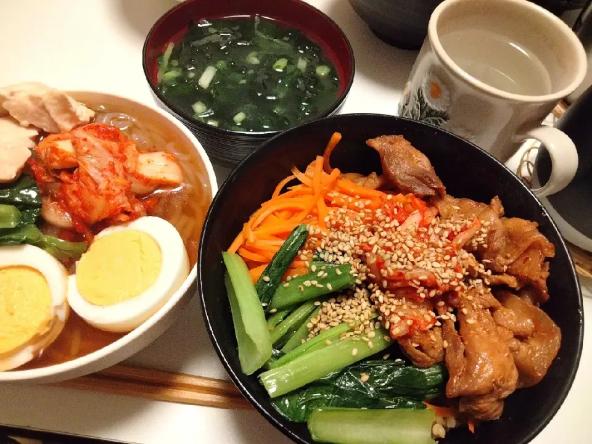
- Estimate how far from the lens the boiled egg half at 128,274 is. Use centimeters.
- About 26 cm.
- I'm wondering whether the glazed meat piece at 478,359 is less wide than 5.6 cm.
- Yes.
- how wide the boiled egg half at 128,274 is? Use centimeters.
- About 4 cm.
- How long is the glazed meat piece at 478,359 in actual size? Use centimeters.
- About 5 cm.
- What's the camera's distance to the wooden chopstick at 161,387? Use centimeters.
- About 27 cm.
